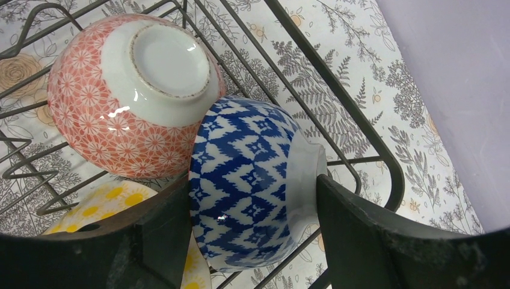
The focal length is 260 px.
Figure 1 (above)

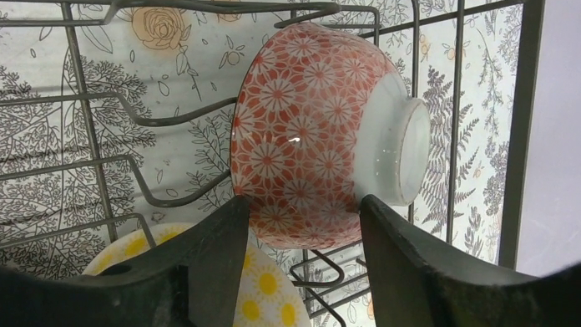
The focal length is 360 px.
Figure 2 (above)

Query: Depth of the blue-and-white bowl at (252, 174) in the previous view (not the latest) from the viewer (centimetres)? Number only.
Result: 11.6
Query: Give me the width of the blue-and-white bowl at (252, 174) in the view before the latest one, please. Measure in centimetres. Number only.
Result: 6.4
